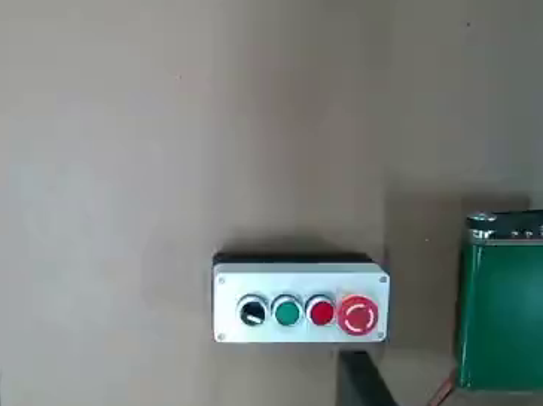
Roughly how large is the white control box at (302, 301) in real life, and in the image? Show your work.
Actual size: about 16.9 cm
Edge pixels: (213, 301), (387, 301)
Size in the image = 387 - 213 = 174 px
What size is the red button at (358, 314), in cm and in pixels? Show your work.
Actual size: about 3.8 cm
Edge pixels: (358, 295), (358, 335)
Size in the image = 335 - 295 = 40 px
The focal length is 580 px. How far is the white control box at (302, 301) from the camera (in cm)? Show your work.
Depth = focal length * actual size / size in the image = 580 * 16.9 / 174 = 56.3 cm
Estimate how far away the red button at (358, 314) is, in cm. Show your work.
Depth = focal length * actual size / size in the image = 580 * 3.8 / 40 = 55.1 cm
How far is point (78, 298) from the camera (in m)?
0.63
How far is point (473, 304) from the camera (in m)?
0.57
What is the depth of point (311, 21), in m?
0.59
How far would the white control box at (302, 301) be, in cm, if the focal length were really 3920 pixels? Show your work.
Depth = focal length * actual size / size in the image = 3920 * 16.9 / 174 = 380.7 cm
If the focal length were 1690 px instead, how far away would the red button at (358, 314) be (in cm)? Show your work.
Depth = focal length * actual size / size in the image = 1690 * 3.8 / 40 = 160.6 cm
